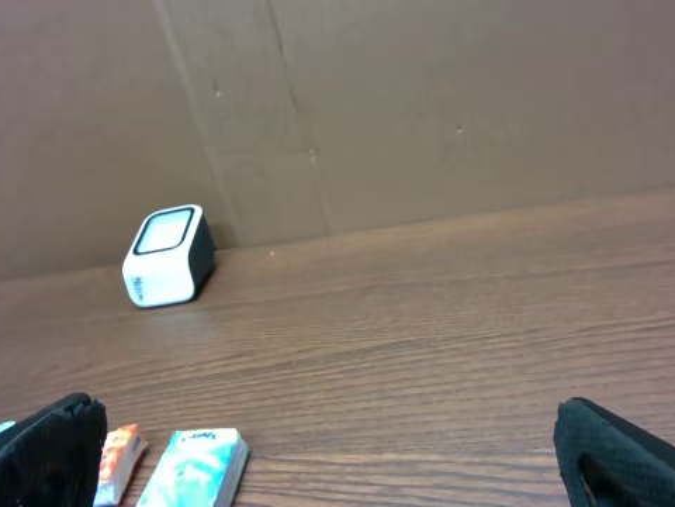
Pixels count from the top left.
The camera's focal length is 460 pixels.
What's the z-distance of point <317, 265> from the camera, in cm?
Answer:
approximately 57.6 centimetres
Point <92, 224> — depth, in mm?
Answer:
approximately 740 millimetres
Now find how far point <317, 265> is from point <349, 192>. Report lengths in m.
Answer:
approximately 0.117 metres
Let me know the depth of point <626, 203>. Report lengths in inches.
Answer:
approximately 20.9 inches
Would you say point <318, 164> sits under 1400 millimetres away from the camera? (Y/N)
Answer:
Y
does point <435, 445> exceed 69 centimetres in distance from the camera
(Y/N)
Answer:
N
